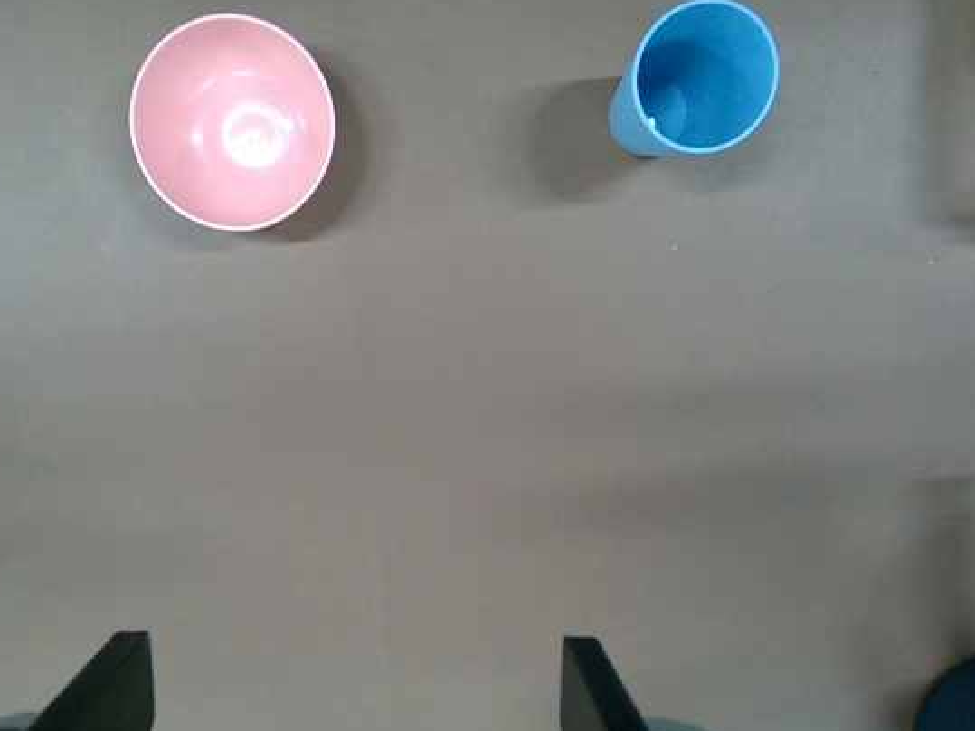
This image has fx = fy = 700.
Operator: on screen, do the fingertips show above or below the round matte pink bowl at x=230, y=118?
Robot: Below
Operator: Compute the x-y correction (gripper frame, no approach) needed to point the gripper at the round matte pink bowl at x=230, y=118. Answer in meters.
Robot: Left: 0.113 meters and up: 0.217 meters
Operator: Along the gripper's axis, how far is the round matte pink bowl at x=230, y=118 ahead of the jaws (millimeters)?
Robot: Approximately 358 millimeters
